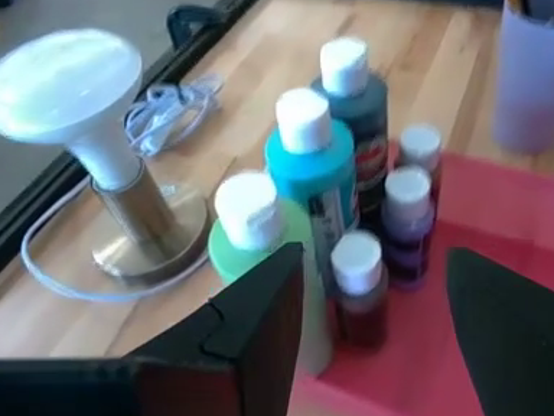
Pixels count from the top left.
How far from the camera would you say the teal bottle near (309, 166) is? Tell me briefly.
The camera is 241 mm from the teal bottle near (309, 166).
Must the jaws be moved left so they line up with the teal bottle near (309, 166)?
yes
